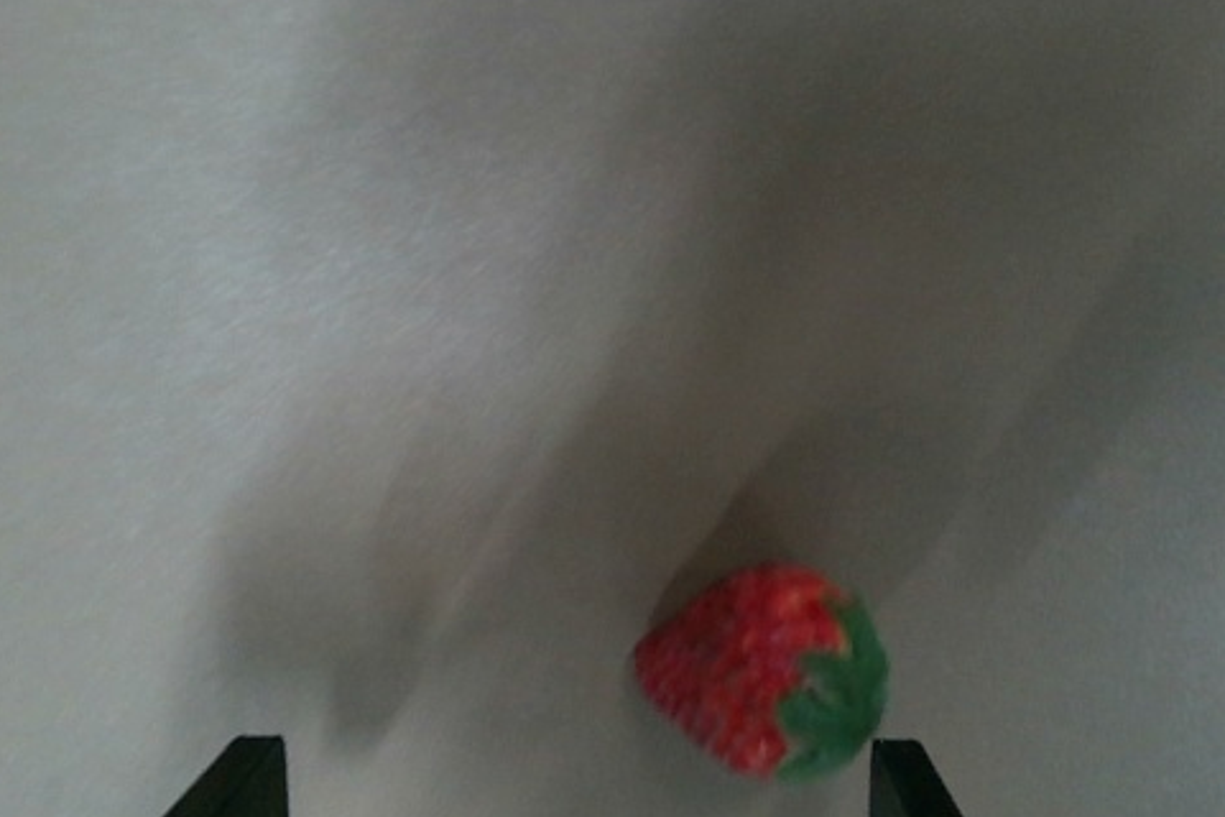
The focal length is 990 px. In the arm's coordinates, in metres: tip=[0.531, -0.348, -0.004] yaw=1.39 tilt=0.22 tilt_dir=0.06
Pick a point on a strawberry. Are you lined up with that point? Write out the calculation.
Strawberry: at (769, 667)
Where the gripper would land: (581, 750)
Gap right in the picture ≈ 0.029 m
Gap up in the picture ≈ 0.024 m
Picture right, in the arm's axes = (cos(yaw), sin(yaw)) = (cos(1.39), sin(1.39)) = (0.180, 0.984)
Picture up, in the arm's axes = (-sin(yaw), cos(yaw)) = (-0.984, 0.180)
Move = gap right × picture right + gap up × picture up = 0.029 × (0.180, 0.984) + 0.024 × (-0.984, 0.180) = (-0.018, 0.033) m
Target = tip + move = (0.531, -0.348) + (-0.018, 0.033) = (0.513, -0.315) m
Length of the move = √((-0.018)² + 0.033²) = 0.038 m
Lined up (within 0.02 m)? 0.038 ≥ 0.02, so no
